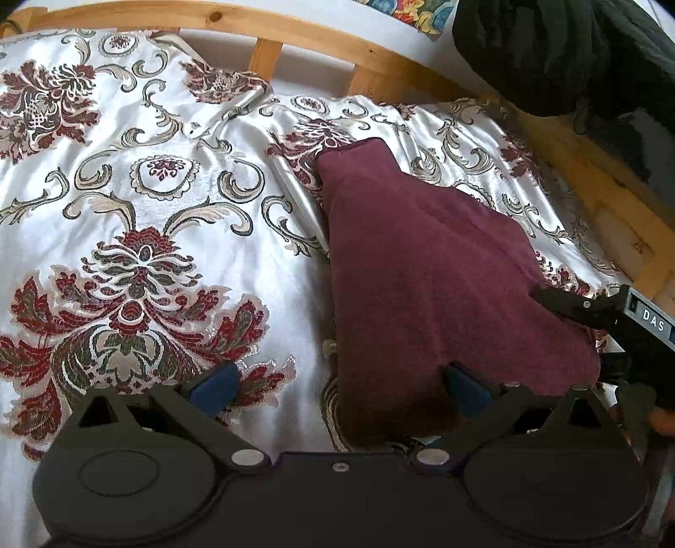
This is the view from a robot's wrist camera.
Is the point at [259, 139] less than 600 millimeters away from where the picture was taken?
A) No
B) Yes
B)
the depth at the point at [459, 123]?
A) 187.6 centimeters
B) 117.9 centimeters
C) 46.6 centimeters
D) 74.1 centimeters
C)
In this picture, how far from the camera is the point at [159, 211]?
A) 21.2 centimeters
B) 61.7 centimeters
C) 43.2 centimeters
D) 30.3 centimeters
A)
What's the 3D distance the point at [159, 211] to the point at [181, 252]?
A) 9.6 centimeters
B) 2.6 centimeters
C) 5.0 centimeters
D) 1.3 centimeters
C)
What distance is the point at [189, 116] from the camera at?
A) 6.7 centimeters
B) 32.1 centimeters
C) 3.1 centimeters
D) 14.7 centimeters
B)
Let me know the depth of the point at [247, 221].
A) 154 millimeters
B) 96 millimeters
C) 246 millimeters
C)
